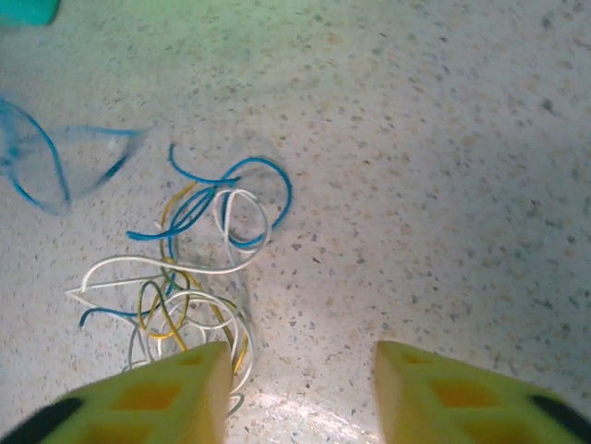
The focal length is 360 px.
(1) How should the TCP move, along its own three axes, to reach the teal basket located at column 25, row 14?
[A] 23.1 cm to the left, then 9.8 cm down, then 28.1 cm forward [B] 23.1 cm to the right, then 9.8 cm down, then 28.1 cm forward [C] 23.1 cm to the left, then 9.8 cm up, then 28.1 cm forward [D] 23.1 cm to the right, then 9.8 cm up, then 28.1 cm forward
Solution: C
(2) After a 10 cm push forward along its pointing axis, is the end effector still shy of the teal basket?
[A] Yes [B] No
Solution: A
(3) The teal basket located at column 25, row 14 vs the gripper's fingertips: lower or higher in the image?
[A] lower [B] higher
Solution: B
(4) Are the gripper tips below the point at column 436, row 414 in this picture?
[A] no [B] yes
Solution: A
